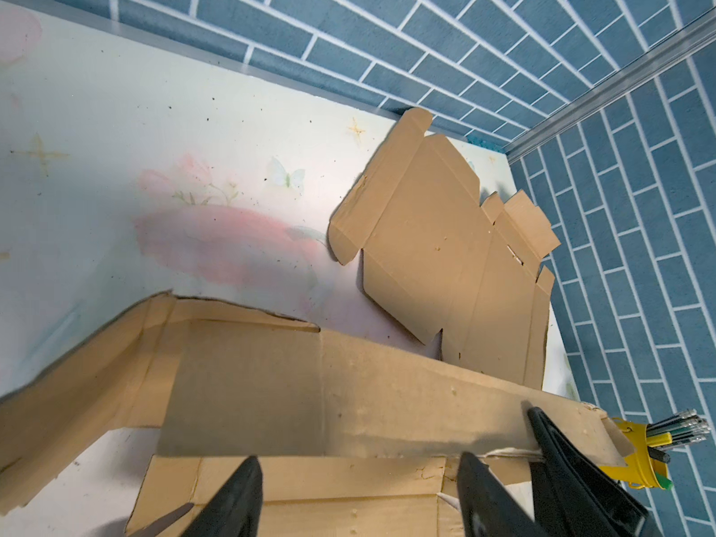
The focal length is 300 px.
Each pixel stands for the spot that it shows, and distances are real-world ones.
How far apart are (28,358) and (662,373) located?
0.913 meters

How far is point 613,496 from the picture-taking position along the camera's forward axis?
0.570ft

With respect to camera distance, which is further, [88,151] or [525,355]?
[525,355]

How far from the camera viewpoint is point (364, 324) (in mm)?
351

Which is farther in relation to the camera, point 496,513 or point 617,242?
point 617,242

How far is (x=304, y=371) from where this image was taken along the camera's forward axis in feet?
0.386

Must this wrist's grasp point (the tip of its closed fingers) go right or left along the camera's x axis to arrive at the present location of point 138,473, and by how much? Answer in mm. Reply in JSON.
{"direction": "left", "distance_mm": 154}

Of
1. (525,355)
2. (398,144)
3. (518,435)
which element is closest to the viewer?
(518,435)

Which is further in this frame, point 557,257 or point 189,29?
point 557,257

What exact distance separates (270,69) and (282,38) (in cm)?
4.3

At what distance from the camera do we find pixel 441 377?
16.2cm

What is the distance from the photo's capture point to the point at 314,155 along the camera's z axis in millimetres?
381

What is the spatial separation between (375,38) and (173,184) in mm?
300

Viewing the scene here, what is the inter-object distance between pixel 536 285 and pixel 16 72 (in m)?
0.771

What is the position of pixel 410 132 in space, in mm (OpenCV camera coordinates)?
(85, -205, 510)

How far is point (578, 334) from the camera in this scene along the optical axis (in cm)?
68.9

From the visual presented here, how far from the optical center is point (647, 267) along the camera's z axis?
0.596 metres

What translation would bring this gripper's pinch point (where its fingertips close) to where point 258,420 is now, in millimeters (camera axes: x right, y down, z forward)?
(-32, -10, 8)

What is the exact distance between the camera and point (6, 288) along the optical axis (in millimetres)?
195

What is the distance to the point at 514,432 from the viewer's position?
0.176 metres

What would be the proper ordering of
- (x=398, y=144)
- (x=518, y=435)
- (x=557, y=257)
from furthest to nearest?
(x=557, y=257), (x=398, y=144), (x=518, y=435)

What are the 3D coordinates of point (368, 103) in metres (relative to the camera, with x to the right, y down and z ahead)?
(0.015, -0.245, 0.503)

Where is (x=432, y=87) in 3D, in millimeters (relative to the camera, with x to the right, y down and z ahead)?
(120, -270, 510)

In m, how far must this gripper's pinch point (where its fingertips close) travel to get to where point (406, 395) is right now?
0.056

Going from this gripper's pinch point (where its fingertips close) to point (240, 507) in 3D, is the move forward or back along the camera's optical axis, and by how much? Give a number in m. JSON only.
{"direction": "back", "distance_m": 0.020}

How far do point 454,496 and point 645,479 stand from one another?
421 mm

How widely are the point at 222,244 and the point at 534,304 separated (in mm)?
594
